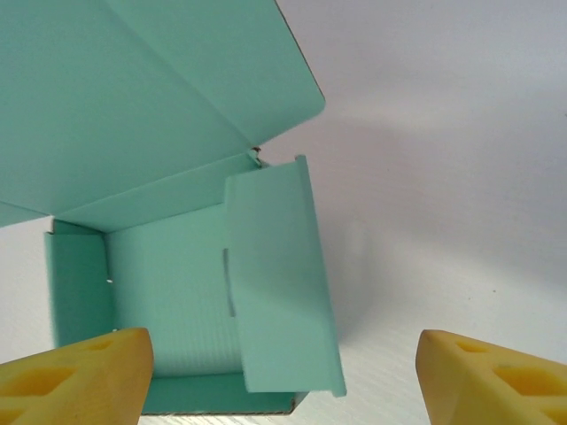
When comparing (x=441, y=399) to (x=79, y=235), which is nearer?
(x=441, y=399)

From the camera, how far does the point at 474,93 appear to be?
0.641ft

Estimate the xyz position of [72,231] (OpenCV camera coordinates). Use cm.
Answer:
(-13.5, 1.2, 21.7)

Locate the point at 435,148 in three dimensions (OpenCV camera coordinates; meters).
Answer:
(0.086, -0.037, 0.197)

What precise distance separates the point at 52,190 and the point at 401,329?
0.188 metres

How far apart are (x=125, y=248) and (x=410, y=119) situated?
203mm

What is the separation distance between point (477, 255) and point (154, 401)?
18.4 centimetres

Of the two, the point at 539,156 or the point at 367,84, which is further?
the point at 367,84

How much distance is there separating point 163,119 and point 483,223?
0.526 feet

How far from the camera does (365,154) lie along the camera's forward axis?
0.213 metres

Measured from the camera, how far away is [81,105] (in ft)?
0.360

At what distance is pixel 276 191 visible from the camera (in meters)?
0.148

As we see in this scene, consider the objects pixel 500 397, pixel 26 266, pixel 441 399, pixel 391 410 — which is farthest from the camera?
pixel 26 266

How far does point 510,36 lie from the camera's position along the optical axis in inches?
7.68

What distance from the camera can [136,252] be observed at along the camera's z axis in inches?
9.13

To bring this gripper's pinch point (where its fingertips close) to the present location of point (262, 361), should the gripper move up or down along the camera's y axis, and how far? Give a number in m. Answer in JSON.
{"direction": "down", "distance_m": 0.024}

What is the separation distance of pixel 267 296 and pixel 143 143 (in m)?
0.079

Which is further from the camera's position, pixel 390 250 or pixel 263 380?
pixel 390 250

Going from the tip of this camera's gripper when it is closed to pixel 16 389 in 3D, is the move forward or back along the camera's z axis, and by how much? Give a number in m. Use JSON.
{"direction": "back", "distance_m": 0.029}

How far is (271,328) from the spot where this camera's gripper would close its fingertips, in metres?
0.047

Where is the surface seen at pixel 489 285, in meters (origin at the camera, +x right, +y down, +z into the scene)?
(0.101, 0.036, 0.170)

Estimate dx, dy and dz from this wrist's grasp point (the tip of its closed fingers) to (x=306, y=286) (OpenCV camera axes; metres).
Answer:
(0.008, -0.007, 0.042)

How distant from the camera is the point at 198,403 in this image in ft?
0.546

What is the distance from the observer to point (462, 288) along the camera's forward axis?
0.174 meters

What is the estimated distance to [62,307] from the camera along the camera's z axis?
201 mm

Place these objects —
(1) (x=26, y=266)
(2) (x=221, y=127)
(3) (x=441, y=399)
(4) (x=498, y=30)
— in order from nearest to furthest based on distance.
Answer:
(3) (x=441, y=399) → (2) (x=221, y=127) → (4) (x=498, y=30) → (1) (x=26, y=266)
